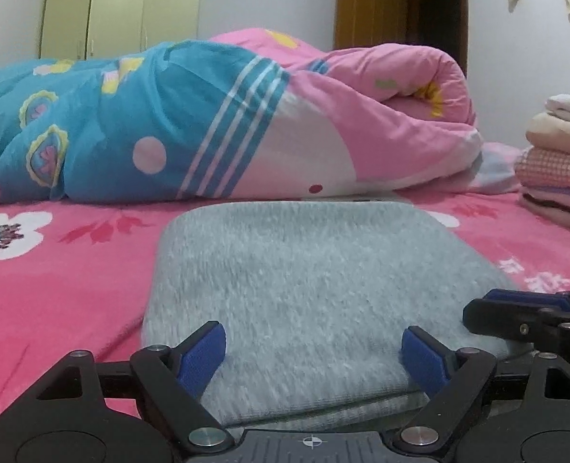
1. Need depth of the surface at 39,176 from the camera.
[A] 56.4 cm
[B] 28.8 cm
A
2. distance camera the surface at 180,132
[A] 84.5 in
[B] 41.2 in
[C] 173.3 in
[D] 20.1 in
D
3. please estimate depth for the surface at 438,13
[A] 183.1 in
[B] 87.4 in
B
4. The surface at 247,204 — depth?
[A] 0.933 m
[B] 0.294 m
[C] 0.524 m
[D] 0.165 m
B
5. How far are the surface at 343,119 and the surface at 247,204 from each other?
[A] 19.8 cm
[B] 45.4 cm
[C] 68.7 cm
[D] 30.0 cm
D
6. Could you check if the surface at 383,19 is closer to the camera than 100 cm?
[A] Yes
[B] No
B
